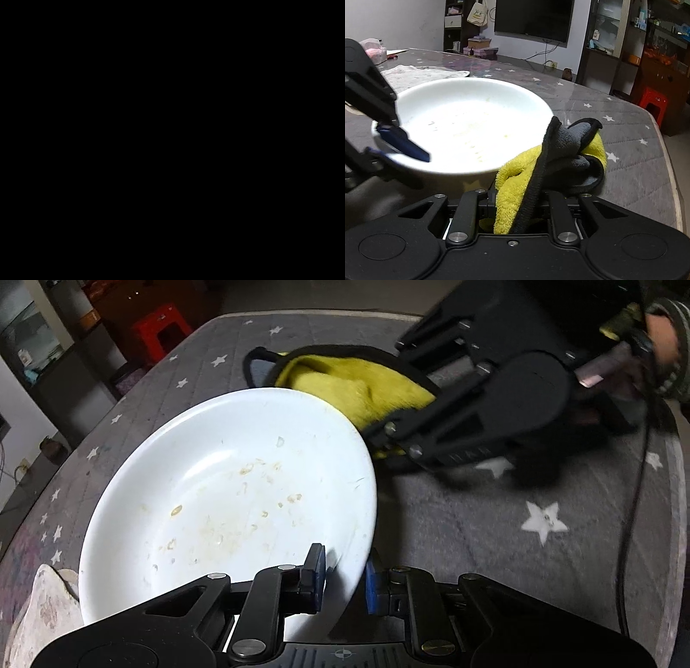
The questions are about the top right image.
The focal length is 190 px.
Between the bowl at (471, 124) and the red stool at (654, 103), the nearer to the camera turns out to be the bowl.
In camera coordinates, the spot at pixel (604, 139) has a depth of 27.6 cm.
The z-distance from the camera to the spot at pixel (417, 0) is 174.1 cm.
Measured from the camera, the spot at pixel (509, 45) is 235.5 cm away.
In the depth comparison of the spot at pixel (425, 172) and the spot at pixel (468, 60), the closer one is the spot at pixel (425, 172).
The estimated depth of the spot at pixel (392, 197) from the camera is 14.2 cm.
The bowl at (471, 124) and the red stool at (654, 103) sit about 192.2 cm from each other.
The depth at the spot at pixel (598, 149) is 16.3 cm.
